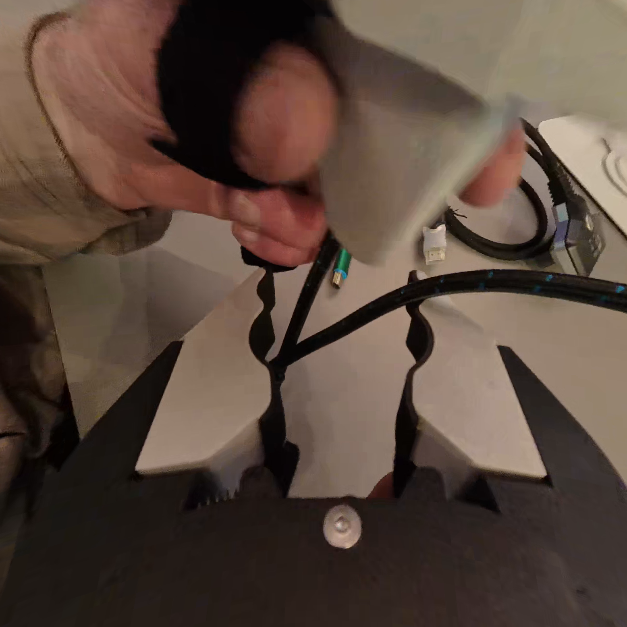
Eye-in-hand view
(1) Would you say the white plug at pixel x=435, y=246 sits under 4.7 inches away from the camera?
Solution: No
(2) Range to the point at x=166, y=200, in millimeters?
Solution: ~141 millimeters
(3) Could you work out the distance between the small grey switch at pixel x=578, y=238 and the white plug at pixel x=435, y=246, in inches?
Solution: ~4.5 inches
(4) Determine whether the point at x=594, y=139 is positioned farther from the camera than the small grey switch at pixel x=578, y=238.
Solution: Yes
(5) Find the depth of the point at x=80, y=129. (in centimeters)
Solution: ~12.5 centimeters
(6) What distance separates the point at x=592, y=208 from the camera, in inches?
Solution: ~12.8 inches
